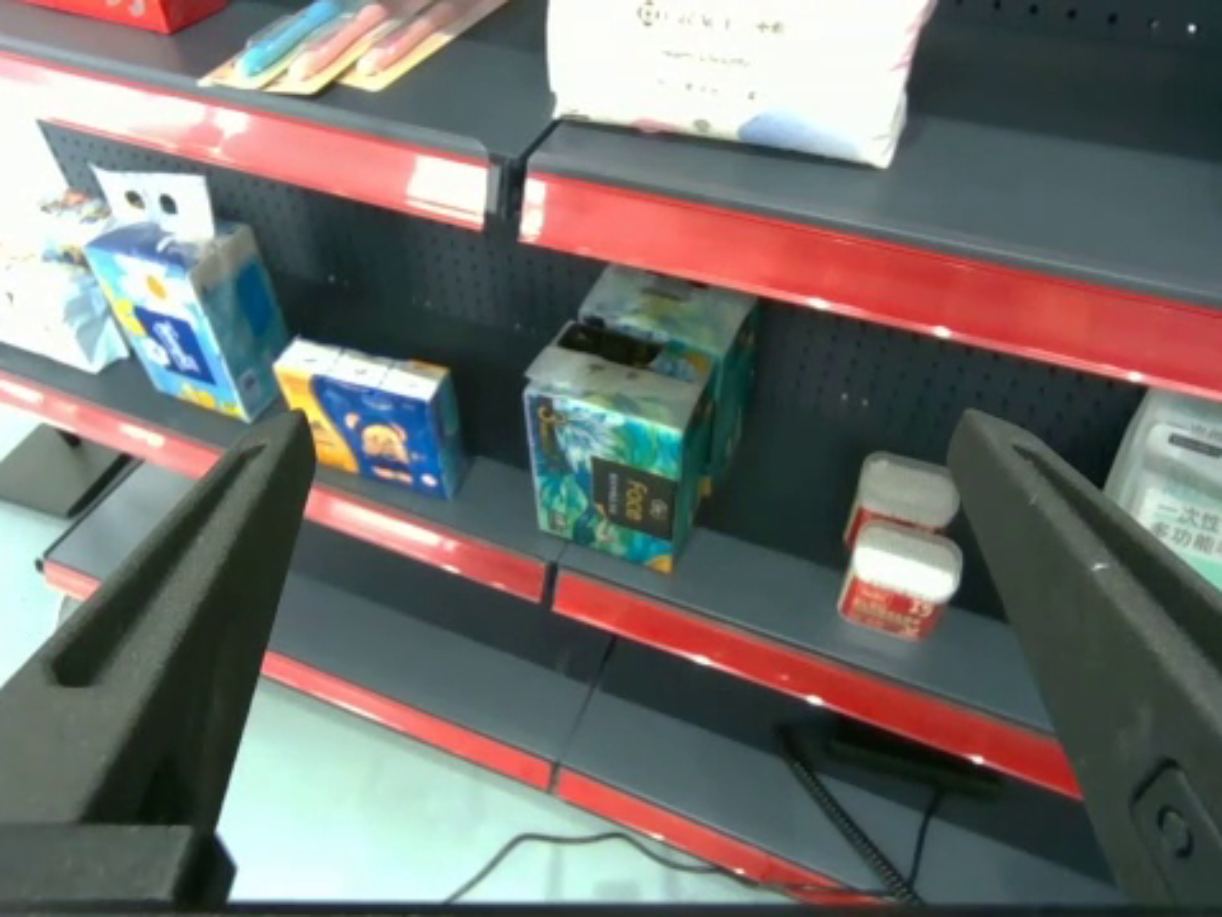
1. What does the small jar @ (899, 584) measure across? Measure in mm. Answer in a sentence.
In reality, the small jar @ (899, 584) is 78 mm wide.
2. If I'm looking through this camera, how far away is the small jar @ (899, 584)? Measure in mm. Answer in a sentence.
Measured from the camera, the small jar @ (899, 584) is 658 mm away.
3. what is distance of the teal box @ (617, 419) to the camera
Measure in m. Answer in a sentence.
Relative to the camera, the teal box @ (617, 419) sits at a depth of 0.618 m.
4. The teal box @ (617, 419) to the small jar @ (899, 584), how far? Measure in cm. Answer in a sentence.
As the crow flies, the teal box @ (617, 419) to the small jar @ (899, 584) is 25.9 cm.
